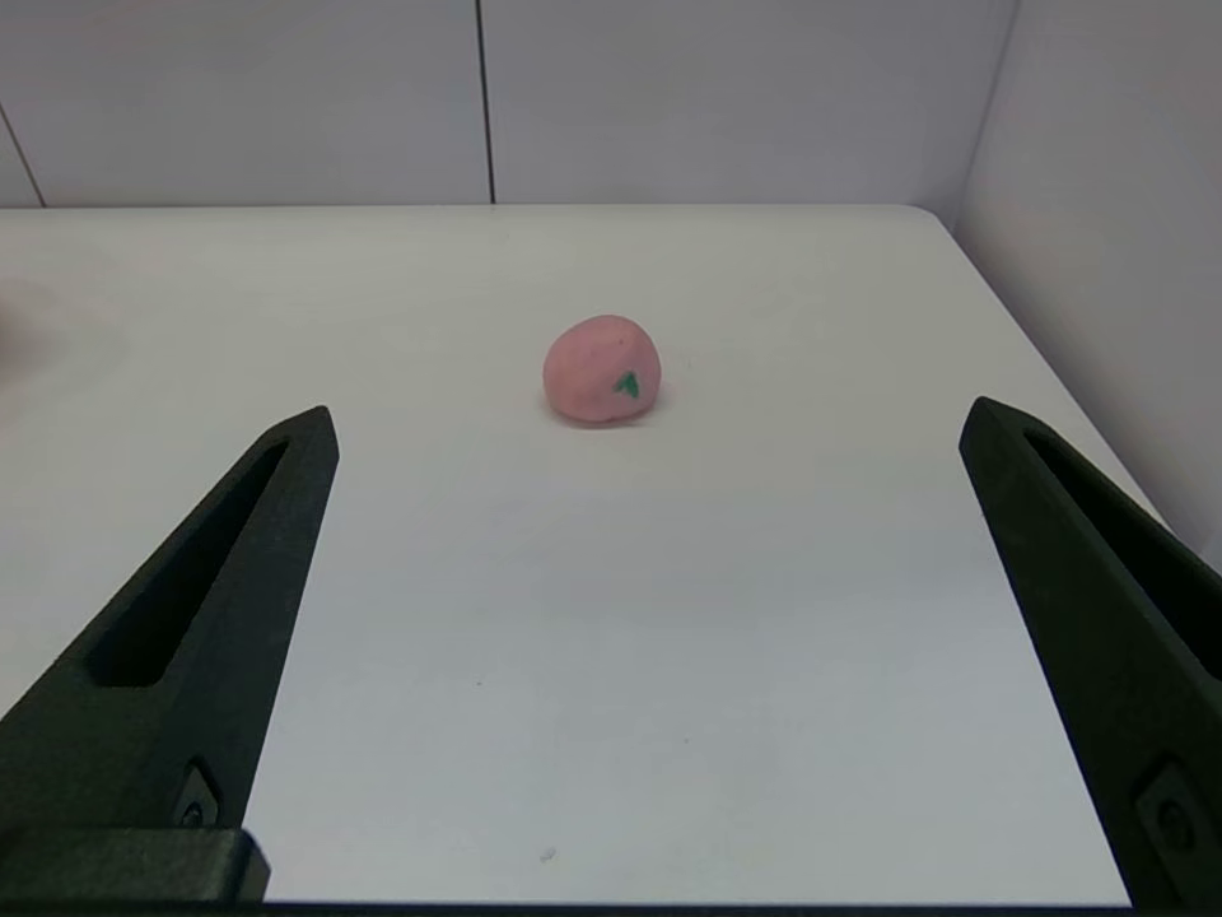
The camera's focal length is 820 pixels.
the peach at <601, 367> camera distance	40.9 cm.
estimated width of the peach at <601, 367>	6.0 cm.
